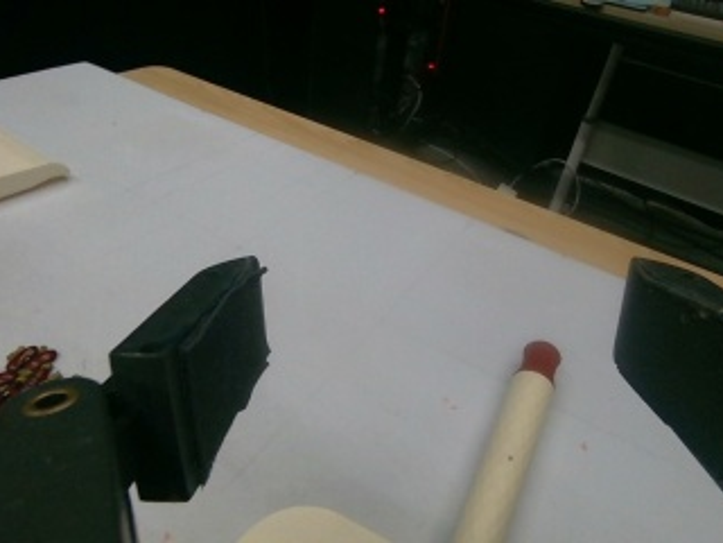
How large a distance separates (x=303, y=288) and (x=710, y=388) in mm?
273

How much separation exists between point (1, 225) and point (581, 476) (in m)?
0.40

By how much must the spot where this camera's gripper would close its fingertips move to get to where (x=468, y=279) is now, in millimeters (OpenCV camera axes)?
(60, -1, 238)

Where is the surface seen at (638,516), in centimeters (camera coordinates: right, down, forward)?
(13.1, 11.6, 22.1)

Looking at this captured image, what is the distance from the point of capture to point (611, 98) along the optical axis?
141.2cm

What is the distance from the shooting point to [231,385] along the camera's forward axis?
0.09 meters

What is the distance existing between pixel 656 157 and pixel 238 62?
1246 millimetres

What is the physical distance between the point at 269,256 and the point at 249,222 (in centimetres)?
4.6

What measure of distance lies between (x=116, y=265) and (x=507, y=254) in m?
0.28

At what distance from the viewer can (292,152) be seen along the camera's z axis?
1.561 ft

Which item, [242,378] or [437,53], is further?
[437,53]

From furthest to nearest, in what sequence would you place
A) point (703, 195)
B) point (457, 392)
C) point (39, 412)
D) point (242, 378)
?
point (703, 195), point (457, 392), point (242, 378), point (39, 412)

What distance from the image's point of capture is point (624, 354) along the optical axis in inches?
3.54

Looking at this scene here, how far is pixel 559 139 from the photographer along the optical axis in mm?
1636

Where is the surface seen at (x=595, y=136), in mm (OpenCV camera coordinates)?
(738, -425, 1490)

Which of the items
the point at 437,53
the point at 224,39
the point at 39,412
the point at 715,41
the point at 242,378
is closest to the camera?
the point at 39,412

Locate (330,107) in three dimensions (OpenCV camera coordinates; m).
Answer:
(-0.102, -0.564, 1.702)

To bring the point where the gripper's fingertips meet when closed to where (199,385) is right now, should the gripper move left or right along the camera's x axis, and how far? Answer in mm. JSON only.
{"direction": "left", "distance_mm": 41}

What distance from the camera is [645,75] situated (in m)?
1.33

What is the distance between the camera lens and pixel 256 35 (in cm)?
138.5

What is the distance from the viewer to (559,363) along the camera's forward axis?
265 mm

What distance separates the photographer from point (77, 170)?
0.42 meters

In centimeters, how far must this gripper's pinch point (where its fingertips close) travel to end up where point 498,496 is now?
13.8

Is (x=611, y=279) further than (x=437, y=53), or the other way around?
(x=437, y=53)

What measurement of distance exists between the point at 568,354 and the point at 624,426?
5.4 cm

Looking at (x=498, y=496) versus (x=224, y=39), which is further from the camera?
(x=224, y=39)

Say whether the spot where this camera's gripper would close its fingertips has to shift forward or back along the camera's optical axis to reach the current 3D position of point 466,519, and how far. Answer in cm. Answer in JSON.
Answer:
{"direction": "forward", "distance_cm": 9.3}
